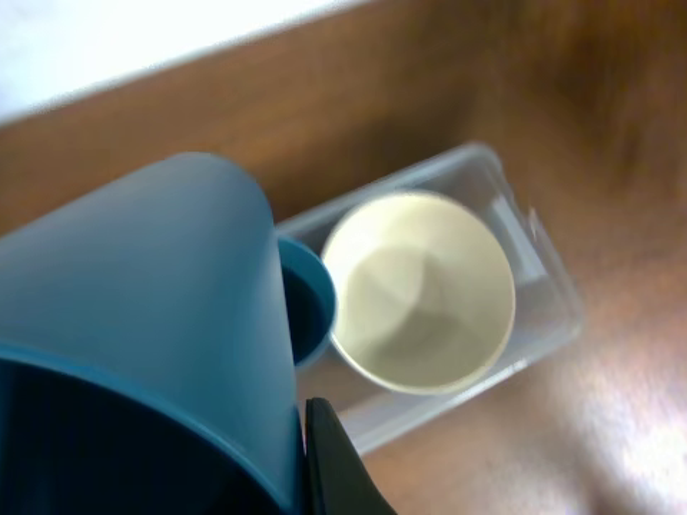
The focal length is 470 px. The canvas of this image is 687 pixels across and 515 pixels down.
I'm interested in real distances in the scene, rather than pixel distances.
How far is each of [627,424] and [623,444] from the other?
2.1 cm

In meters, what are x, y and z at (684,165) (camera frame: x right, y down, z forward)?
(0.401, -0.109, 0.581)

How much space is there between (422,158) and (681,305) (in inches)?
12.85

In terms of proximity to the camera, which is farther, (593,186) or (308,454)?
(593,186)

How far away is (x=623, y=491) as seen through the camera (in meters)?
0.482

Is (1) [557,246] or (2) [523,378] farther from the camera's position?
(1) [557,246]

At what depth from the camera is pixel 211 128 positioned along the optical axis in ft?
1.630

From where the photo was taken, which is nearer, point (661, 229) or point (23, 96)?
point (23, 96)

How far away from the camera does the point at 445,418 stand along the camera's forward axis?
0.470 m

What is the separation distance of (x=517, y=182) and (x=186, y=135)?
37.1cm

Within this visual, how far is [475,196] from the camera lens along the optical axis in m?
0.448

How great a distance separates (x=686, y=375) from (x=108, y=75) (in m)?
0.697

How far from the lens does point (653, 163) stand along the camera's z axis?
574mm

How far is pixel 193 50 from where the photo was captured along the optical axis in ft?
1.680

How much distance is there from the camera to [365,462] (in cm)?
44.7

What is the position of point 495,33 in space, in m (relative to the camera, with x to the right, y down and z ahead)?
(0.185, -0.274, 0.583)

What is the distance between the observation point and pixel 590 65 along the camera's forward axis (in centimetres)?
59.4

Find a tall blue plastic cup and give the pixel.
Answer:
(102,344)
